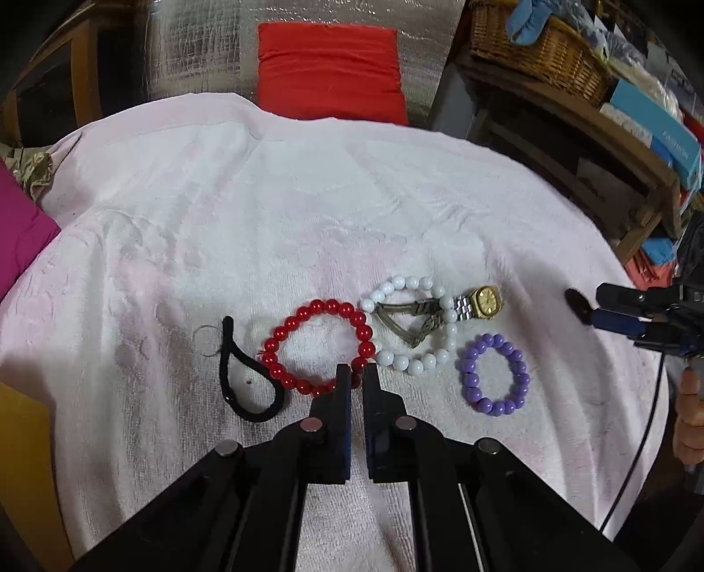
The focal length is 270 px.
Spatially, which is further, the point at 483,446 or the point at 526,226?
the point at 526,226

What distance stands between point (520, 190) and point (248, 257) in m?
0.440

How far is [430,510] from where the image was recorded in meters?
0.045

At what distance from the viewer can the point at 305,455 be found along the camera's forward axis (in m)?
0.071

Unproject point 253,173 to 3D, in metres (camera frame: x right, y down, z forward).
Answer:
(-0.111, -0.145, 0.265)

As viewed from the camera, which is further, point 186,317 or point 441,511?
point 186,317

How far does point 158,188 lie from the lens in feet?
0.790

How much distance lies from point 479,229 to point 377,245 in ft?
0.394

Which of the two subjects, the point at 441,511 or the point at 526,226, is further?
the point at 526,226

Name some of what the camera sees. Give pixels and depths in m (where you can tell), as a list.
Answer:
- purple bead bracelet (495, 374)
- red bead bracelet (319, 348)
- white bead bracelet (412, 324)
- black cable (643, 441)
- white towel (308, 211): 0.223 m
- gold watch (480, 302): 0.179 m

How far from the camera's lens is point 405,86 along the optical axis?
0.676 m

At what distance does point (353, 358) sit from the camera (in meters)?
0.151

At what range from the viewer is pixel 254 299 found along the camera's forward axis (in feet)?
0.544

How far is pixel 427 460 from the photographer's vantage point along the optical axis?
0.062 meters

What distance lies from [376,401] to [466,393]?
8.3cm

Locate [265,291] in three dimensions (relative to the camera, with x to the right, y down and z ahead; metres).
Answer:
(-0.056, -0.008, 0.170)

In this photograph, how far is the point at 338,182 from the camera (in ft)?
0.870

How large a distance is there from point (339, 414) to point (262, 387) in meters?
0.066
